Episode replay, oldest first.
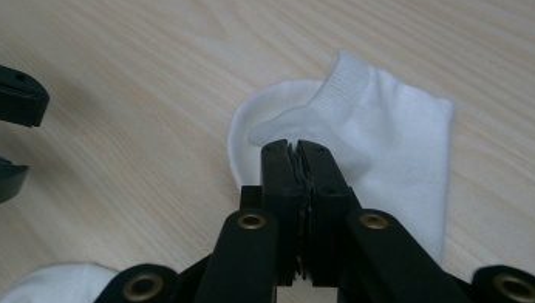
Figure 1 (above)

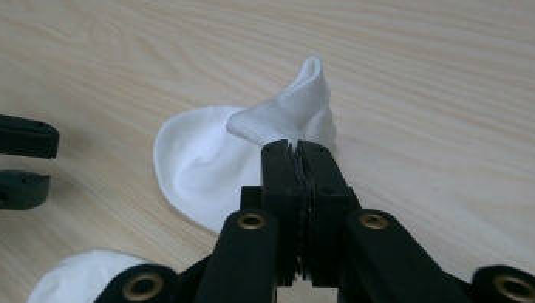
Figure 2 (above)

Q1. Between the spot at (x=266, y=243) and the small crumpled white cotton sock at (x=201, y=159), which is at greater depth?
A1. The small crumpled white cotton sock at (x=201, y=159).

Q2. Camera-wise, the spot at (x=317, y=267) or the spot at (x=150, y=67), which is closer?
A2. The spot at (x=317, y=267).

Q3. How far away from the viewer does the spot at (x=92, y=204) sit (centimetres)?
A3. Around 21.0 cm.

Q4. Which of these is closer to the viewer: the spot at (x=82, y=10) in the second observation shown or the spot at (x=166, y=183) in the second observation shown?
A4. The spot at (x=166, y=183) in the second observation shown.

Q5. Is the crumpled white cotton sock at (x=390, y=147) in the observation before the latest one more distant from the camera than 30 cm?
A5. No.

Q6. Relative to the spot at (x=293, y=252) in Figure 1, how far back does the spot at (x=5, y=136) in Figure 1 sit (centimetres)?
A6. Around 8.6 cm.

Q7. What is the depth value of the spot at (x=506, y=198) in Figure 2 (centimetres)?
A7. Around 17.7 cm.

